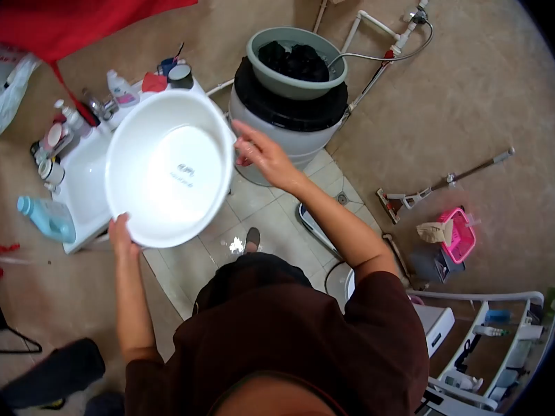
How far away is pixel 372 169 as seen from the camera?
133.8 cm

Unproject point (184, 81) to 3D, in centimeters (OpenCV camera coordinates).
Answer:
(-36.5, -51.1, 68.6)

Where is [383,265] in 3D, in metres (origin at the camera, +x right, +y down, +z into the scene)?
(0.197, 0.106, 0.348)

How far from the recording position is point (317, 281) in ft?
4.726

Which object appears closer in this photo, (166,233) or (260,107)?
(166,233)

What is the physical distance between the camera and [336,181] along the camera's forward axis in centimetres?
163.0

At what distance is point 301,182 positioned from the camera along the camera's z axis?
14.27 inches

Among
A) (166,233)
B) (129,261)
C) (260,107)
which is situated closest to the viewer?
(129,261)

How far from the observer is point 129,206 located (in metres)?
0.436

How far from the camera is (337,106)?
2.670ft

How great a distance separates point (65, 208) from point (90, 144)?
1.006 ft

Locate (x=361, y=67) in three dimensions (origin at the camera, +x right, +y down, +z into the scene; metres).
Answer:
(0.498, -0.783, 0.954)

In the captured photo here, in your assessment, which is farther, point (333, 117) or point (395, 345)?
point (333, 117)

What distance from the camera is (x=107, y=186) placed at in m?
0.406

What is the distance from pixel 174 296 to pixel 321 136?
1262 millimetres

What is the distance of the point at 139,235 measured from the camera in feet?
1.305

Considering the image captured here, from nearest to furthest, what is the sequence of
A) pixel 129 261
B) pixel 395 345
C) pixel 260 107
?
pixel 395 345 < pixel 129 261 < pixel 260 107

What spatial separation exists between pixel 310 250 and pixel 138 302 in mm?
1217

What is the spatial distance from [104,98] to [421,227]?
5.158 feet

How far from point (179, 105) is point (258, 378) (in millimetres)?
599

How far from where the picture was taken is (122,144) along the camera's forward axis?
41.2 centimetres

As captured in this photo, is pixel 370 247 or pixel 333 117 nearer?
pixel 370 247

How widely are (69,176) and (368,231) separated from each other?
3.515 ft
